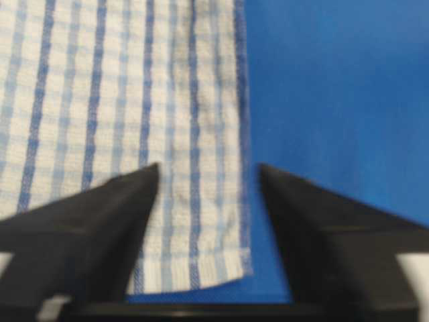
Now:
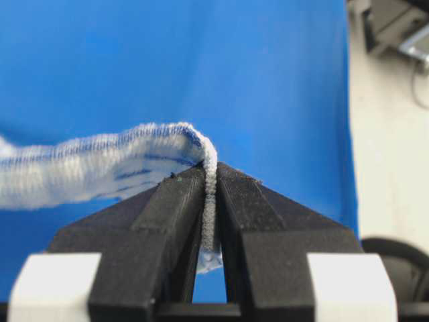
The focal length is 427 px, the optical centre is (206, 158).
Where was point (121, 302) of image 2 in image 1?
on the gripper
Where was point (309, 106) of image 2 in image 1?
out of view
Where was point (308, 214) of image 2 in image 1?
on the gripper
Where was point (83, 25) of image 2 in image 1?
out of view
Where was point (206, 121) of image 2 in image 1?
out of view
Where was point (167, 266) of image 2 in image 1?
on the gripper
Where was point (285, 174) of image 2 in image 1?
out of view
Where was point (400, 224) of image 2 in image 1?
out of view
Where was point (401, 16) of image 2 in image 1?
out of view
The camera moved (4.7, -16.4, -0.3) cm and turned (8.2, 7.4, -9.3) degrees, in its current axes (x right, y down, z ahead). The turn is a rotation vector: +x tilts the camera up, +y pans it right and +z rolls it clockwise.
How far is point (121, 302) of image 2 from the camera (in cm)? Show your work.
Same point in image 1: it moves with the camera, so can't triangulate
Depth ~ 7.0 cm
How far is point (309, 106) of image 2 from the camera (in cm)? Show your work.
Same point in image 1: out of view, so can't triangulate
Depth ~ 42.8 cm
